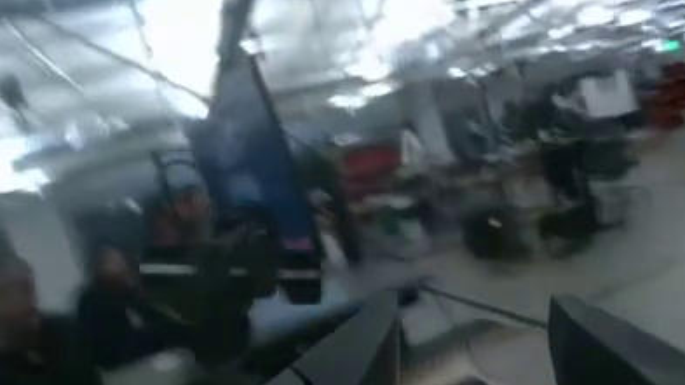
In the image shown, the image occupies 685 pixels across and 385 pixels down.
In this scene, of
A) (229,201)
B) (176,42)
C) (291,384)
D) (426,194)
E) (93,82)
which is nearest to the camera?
(291,384)

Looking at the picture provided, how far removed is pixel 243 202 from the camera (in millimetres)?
1298

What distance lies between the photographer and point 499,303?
11.910ft

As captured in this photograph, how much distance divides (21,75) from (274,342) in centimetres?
343.6

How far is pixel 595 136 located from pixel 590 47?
768mm

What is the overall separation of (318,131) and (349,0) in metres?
1.023

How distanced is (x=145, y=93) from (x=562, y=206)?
3144 mm

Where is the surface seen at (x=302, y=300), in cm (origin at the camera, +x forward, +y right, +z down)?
(63.9, -4.3, 12.1)

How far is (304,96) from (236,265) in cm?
407.5

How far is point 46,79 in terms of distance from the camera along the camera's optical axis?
3.865m

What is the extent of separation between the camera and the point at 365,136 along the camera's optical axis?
4.643 m

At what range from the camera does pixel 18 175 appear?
393.2 cm

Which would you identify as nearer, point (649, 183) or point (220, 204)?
point (220, 204)

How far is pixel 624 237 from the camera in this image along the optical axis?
4.241 meters

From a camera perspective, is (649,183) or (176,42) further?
(649,183)

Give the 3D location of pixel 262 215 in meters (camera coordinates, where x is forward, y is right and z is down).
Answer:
(1.216, -0.163, 0.049)

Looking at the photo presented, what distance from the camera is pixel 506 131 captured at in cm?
455.7

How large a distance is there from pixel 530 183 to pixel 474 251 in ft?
2.441

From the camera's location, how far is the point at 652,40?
4.455m

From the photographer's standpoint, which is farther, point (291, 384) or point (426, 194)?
point (426, 194)

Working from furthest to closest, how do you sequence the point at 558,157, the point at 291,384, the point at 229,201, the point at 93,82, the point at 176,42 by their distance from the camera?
1. the point at 558,157
2. the point at 93,82
3. the point at 176,42
4. the point at 229,201
5. the point at 291,384

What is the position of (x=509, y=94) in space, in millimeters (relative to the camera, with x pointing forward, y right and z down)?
(4546, 1380, -803)

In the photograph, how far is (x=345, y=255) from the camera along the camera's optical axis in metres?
1.655
